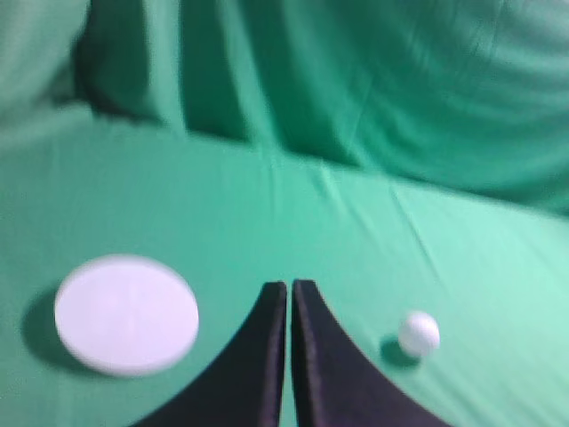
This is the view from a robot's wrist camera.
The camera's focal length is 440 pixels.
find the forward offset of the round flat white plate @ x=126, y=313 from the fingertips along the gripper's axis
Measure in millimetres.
Close to 215 millimetres.

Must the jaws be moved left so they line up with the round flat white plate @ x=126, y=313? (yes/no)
Yes

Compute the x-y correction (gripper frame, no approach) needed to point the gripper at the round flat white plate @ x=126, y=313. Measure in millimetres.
Shift 139 millimetres to the left and 155 millimetres down.

